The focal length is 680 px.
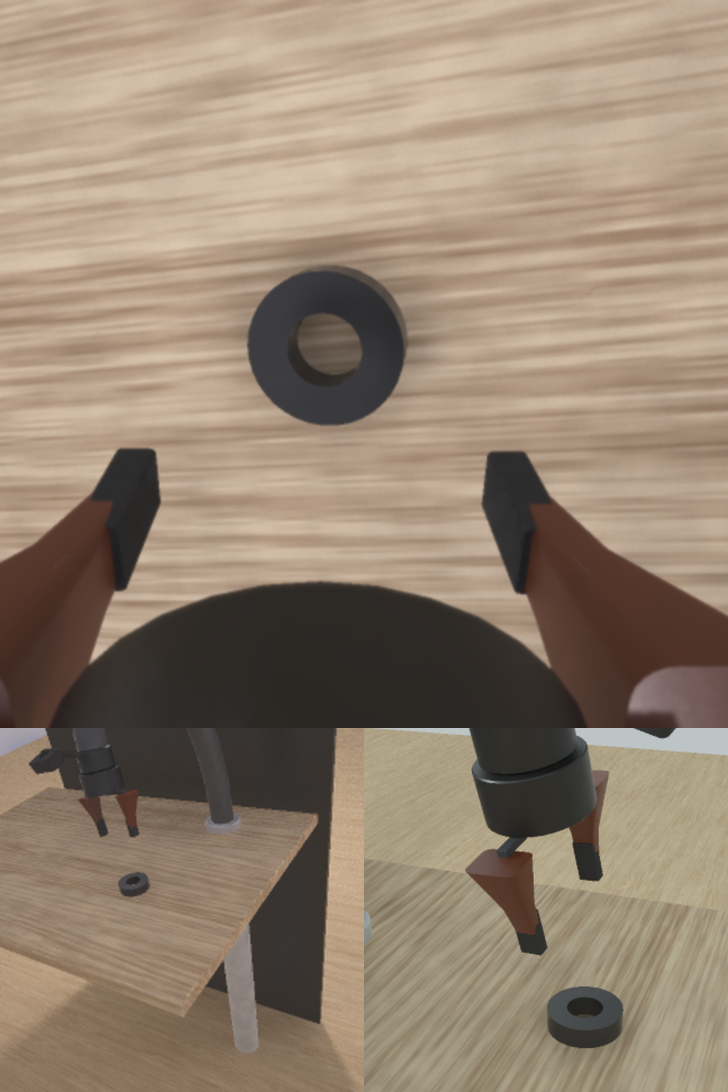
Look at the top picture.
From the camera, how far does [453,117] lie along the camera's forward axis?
271 millimetres

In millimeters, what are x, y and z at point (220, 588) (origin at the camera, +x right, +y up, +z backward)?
(-74, -116, -346)

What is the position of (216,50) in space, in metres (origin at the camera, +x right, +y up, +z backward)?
(-0.061, 0.129, -0.276)

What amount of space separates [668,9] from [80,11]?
0.761ft

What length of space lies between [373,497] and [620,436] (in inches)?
4.43

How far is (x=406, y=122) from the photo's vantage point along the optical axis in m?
0.274

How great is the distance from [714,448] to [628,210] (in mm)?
107

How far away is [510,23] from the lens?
260mm

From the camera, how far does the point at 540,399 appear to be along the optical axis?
0.297m

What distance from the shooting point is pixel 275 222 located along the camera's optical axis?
0.292 meters

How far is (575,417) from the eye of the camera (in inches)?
11.68

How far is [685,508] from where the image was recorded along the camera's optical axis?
0.986ft

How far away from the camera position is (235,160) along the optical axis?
287 millimetres

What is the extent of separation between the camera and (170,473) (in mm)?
332

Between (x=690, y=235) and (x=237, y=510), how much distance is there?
23.4 cm

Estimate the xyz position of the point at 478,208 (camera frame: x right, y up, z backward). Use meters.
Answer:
(0.046, 0.063, -0.279)

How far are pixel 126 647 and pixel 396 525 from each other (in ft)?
0.803
